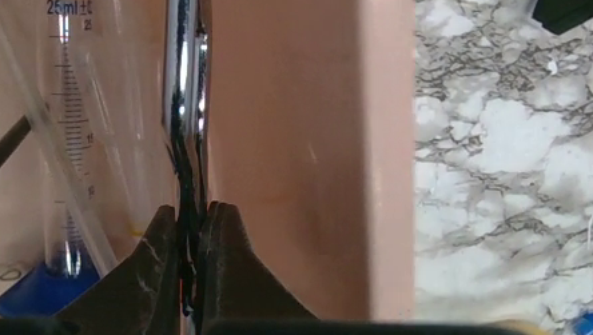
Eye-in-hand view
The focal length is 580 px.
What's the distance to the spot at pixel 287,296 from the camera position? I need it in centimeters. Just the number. 8.8
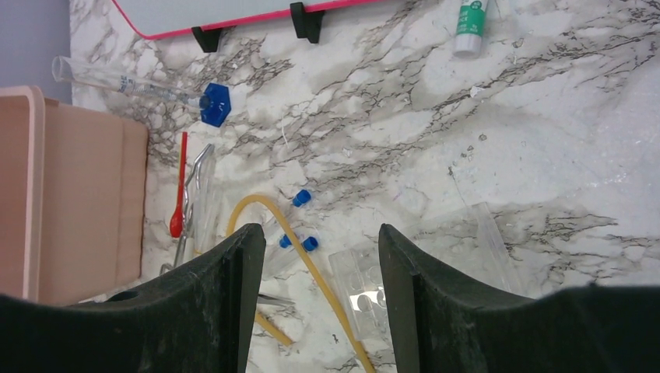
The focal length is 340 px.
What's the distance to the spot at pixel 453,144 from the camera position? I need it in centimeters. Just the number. 27.2
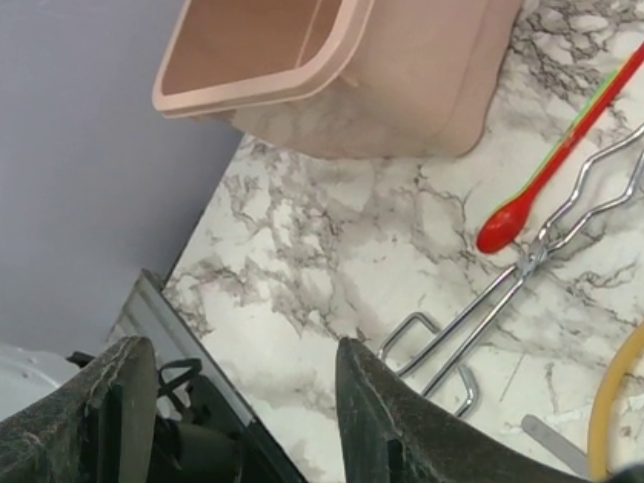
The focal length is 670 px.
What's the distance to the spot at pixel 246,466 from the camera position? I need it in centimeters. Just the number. 48.3
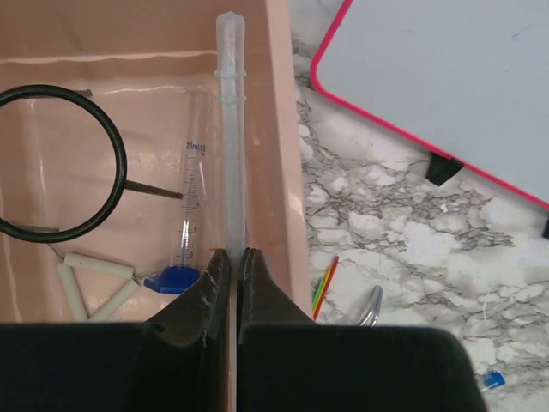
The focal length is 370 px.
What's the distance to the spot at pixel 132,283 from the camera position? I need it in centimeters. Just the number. 31.3
